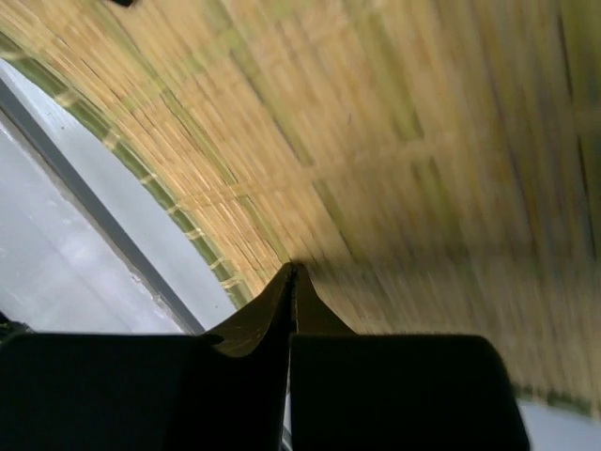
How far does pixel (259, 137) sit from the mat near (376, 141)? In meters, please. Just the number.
0.038
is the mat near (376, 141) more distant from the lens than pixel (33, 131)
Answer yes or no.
No
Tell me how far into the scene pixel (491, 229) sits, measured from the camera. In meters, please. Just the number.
0.098
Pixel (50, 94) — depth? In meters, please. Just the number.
0.156
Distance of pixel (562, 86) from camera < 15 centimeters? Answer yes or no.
Yes
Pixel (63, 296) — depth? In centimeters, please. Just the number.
36.2
